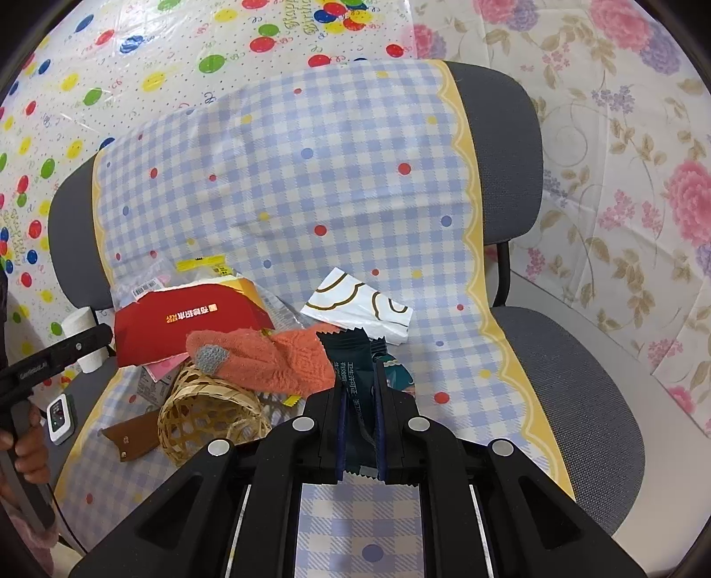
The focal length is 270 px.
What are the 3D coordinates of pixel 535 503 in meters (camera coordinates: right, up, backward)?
(0.047, -0.053, -0.046)

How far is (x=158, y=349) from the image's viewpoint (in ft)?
0.661

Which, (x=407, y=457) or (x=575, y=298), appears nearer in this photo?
(x=407, y=457)

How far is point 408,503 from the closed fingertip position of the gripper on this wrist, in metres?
0.127

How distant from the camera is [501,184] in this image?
0.984 feet

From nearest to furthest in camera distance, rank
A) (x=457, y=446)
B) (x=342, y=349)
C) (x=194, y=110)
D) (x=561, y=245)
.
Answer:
(x=457, y=446) < (x=342, y=349) < (x=194, y=110) < (x=561, y=245)

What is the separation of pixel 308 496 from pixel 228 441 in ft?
0.495

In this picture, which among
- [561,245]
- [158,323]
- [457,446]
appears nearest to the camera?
[457,446]

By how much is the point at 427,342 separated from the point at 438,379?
0.060m

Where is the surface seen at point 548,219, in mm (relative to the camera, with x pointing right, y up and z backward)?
(338, 148, -386)

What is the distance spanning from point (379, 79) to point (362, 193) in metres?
0.163

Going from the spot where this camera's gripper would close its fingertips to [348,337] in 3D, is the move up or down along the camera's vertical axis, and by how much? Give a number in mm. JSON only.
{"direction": "up", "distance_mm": 24}

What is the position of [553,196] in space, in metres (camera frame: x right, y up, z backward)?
(0.335, 0.183, -0.356)

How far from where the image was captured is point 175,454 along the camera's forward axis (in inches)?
6.16

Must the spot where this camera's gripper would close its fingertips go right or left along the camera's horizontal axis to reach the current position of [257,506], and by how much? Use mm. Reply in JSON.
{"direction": "left", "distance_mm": 24}

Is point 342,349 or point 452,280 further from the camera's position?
point 452,280

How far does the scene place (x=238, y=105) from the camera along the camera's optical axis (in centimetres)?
26.6

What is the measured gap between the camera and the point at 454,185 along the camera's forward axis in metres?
0.306

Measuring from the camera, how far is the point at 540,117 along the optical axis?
30.3 centimetres

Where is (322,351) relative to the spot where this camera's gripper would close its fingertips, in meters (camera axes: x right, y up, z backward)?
(-0.036, -0.012, -0.139)

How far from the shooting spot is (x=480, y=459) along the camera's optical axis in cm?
6.8

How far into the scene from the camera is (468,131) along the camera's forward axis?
278 mm

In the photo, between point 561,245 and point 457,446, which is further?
point 561,245

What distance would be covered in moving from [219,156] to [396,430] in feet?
1.186

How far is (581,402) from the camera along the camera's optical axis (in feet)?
0.644

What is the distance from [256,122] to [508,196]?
342 mm

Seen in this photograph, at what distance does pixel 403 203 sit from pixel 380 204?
2.8 cm
